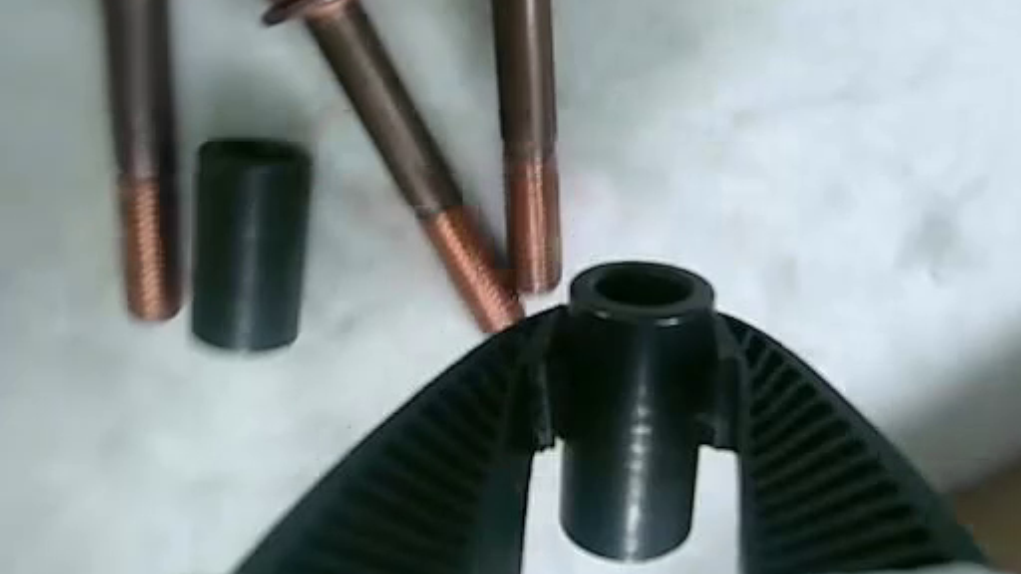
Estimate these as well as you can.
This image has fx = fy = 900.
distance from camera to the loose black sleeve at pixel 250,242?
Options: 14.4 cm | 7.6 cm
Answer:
14.4 cm
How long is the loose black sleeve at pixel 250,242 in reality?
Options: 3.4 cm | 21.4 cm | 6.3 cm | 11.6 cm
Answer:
3.4 cm
